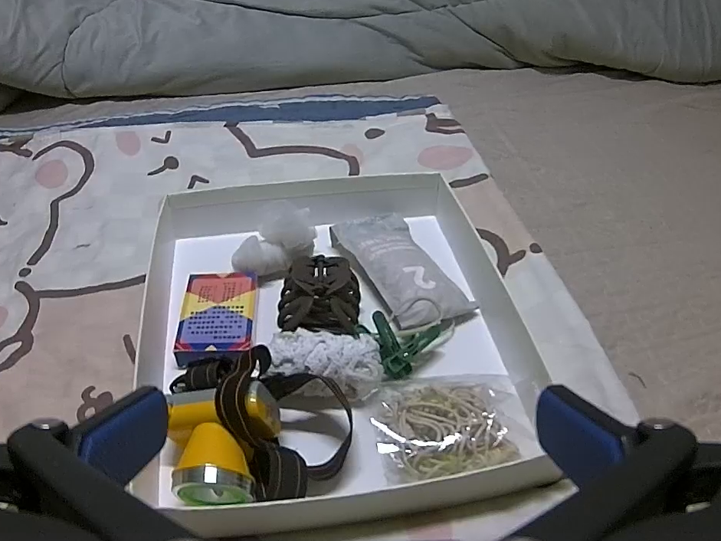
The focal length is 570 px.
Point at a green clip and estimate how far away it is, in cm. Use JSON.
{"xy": [408, 347], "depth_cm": 41.0}
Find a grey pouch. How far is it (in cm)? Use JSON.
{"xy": [408, 278], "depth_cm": 46.2}
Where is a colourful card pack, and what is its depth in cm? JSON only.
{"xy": [218, 314], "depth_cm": 43.7}
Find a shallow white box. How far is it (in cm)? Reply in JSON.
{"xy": [485, 269], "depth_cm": 46.2}
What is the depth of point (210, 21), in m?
0.81
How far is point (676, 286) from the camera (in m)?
0.51
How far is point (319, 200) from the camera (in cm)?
54.8
